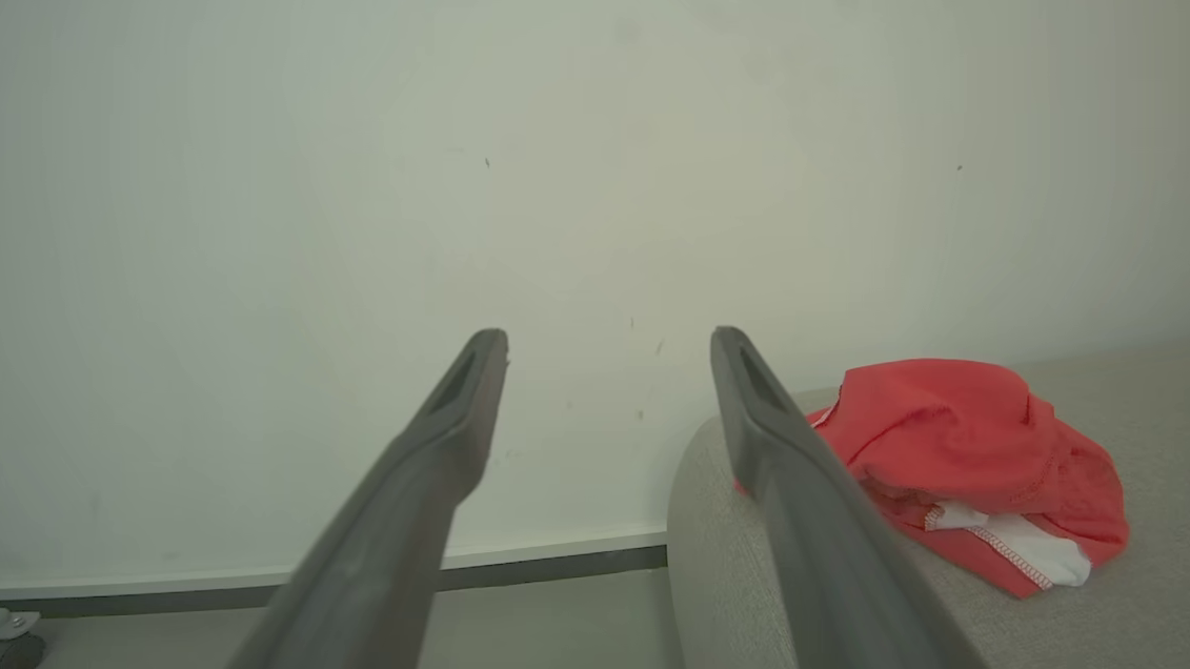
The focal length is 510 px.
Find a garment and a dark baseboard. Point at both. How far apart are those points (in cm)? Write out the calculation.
Garment: pixel (985, 478), depth ~ 27.7 cm
Dark baseboard: pixel (610, 562), depth ~ 74.1 cm
Gap across the image ~ 33.9 cm
Depth gap = 74.1 - 27.7 = 46.4 cm
Distance = sqrt(gap across the image**2 + depth gap**2) = sqrt(33.9**2 + 46.4**2) = 57.5 cm
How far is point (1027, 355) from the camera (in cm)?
67.6
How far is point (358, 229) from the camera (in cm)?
58.2
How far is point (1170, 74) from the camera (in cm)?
56.9
